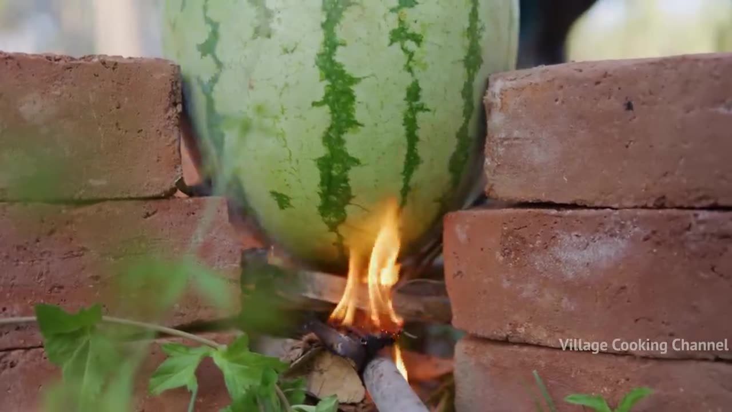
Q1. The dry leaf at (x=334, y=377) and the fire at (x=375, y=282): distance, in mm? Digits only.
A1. 58

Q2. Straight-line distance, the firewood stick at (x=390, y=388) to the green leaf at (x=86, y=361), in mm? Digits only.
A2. 147

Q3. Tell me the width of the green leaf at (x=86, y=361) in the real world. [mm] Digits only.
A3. 48

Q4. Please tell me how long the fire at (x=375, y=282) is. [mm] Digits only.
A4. 91

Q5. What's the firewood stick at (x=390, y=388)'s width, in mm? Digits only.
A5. 19

